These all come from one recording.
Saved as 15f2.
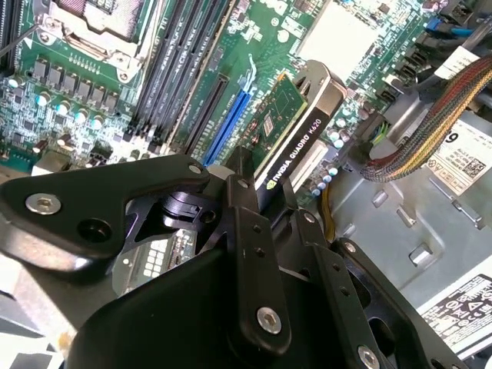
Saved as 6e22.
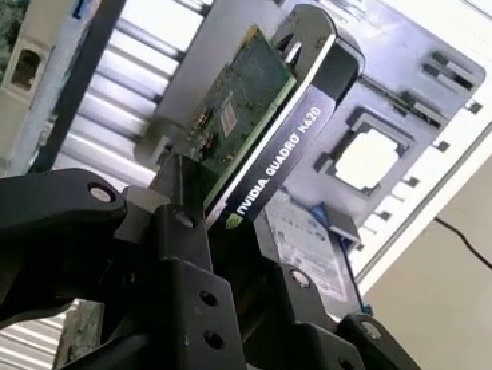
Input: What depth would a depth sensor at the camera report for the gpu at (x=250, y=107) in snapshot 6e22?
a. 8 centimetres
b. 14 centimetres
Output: b. 14 centimetres
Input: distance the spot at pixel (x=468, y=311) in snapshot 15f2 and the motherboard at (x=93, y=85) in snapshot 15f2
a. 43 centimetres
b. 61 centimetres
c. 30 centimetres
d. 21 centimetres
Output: c. 30 centimetres
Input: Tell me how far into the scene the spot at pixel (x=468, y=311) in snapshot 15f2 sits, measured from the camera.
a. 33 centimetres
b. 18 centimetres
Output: b. 18 centimetres
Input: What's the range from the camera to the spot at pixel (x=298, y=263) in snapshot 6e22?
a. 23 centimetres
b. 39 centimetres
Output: b. 39 centimetres
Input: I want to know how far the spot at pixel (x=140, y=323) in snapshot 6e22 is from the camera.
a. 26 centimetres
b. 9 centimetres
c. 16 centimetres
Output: b. 9 centimetres
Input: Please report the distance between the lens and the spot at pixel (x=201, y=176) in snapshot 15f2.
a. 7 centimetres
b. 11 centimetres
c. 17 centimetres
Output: b. 11 centimetres
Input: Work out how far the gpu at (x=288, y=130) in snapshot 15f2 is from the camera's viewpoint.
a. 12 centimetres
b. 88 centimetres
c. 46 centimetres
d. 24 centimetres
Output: a. 12 centimetres
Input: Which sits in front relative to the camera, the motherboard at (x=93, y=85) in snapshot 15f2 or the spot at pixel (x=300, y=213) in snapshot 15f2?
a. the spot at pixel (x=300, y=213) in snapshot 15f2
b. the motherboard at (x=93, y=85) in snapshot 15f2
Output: a. the spot at pixel (x=300, y=213) in snapshot 15f2
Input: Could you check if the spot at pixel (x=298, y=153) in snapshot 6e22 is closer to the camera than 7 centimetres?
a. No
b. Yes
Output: a. No
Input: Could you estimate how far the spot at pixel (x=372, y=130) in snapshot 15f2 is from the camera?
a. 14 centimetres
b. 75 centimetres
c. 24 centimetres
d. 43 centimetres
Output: c. 24 centimetres
